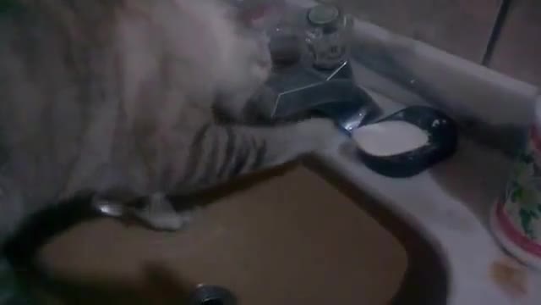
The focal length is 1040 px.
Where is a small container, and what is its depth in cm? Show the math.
Location: (423, 153)
Edges: (374, 170), (453, 120)
Size in the image = √((453 - 374)² + (170 - 120)²) = 93 px
Actual size ≈ 10.5 cm
Distance = focal length × actual size / size in the image = 1040 × 10.5 / 93 = 117.4 cm
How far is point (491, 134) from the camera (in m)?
1.180
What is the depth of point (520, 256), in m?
1.049
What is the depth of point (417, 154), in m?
1.142
